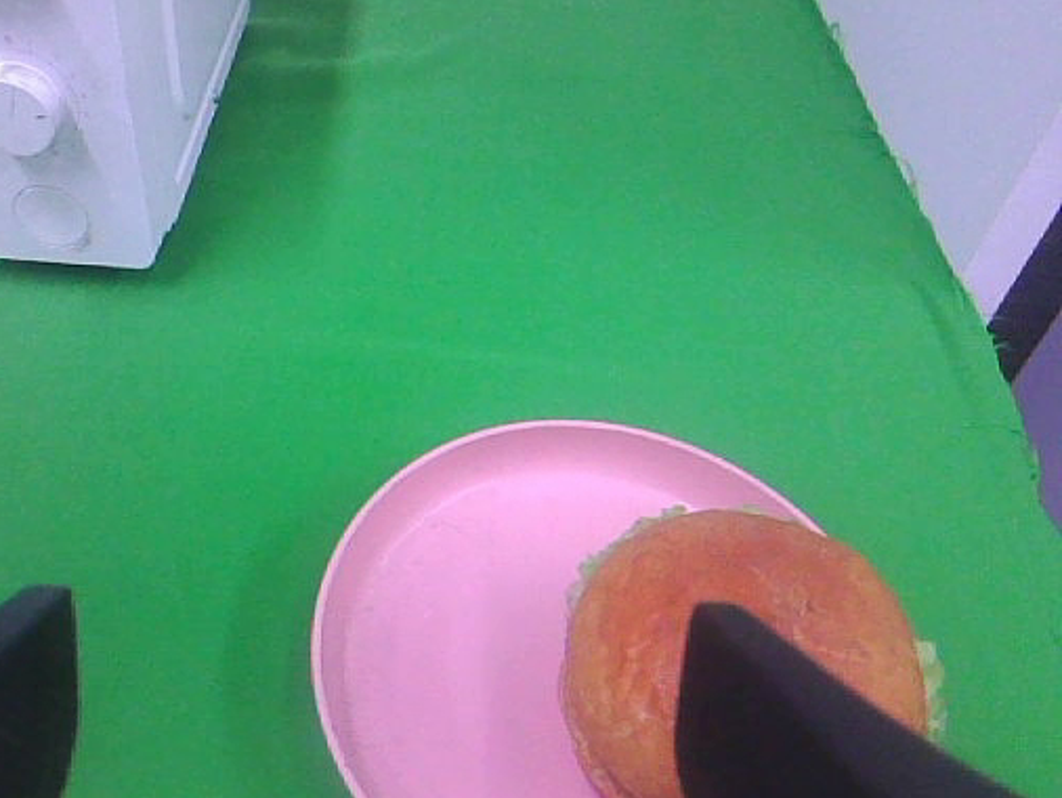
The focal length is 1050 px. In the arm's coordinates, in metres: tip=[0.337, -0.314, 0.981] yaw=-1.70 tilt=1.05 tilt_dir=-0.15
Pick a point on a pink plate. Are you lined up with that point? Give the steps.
Pink plate: at (435, 662)
Where the gripper would land if it went straight down: below the picture
Offset right in the picture ≈ 0.033 m
Offset up in the picture ≈ 0.113 m
Picture right, in the arm's axes = (cos(yaw), sin(yaw)) = (cos(-1.70), sin(-1.70)) = (-0.129, -0.992)
Picture up, in the arm's axes = (-sin(yaw), cos(yaw)) = (0.992, -0.129)
Move = offset right × picture right + offset up × picture up = 0.033 × (-0.129, -0.992) + 0.113 × (0.992, -0.129) = (0.108, -0.047) m
Target = tip + move = (0.337, -0.314) + (0.108, -0.047) = (0.445, -0.361) m
Length of the move = √(0.108² + (-0.047)²) = 0.118 m
Lined up (within 0.02 m)? 0.118 ≥ 0.02, so no
